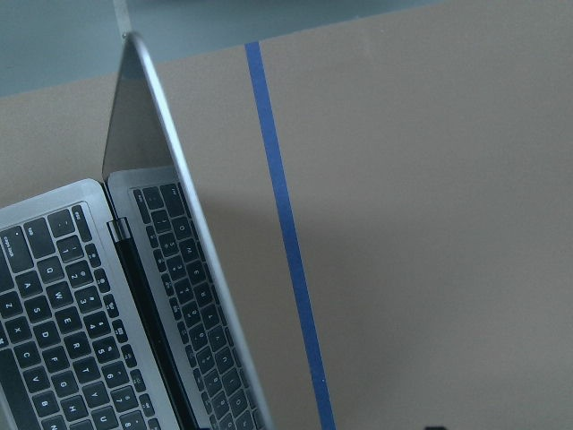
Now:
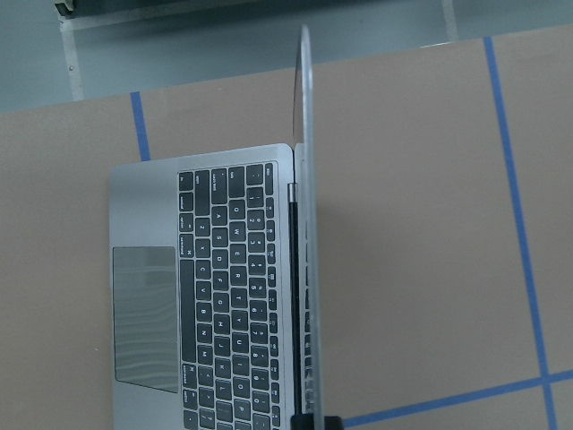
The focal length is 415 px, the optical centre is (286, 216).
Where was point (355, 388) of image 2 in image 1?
out of view
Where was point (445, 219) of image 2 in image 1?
out of view
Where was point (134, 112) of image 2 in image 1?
[249, 74]
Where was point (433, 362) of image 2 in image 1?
out of view
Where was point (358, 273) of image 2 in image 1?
out of view
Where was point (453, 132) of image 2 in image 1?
out of view
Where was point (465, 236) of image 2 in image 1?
out of view
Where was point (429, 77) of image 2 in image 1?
out of view
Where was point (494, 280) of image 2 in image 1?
out of view
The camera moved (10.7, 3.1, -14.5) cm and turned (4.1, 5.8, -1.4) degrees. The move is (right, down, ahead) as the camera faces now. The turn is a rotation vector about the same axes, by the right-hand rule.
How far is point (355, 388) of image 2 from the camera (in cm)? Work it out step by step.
Same point in image 1: out of view, so can't triangulate
Estimated depth: about 45.6 cm
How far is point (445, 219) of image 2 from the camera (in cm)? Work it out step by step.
Same point in image 1: out of view, so can't triangulate
Estimated depth: about 46.3 cm
